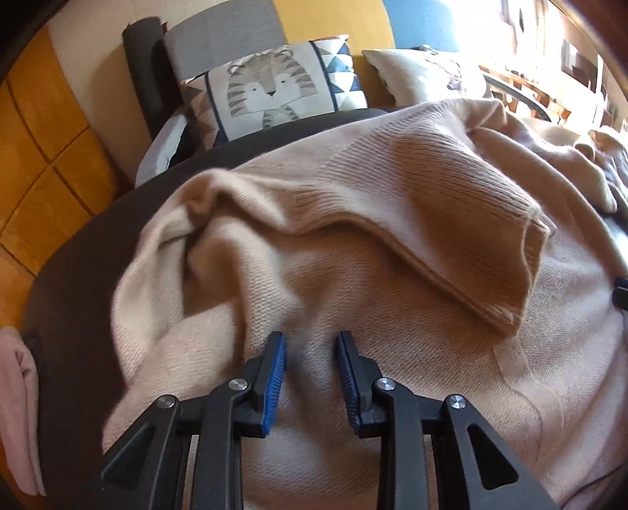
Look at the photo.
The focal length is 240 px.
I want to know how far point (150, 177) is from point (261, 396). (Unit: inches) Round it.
Roughly 19 in in a straight line.
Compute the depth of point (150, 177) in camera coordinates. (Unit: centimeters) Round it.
Estimated at 37 cm.
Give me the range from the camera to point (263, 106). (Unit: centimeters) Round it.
Around 53 cm.
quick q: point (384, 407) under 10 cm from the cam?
Yes
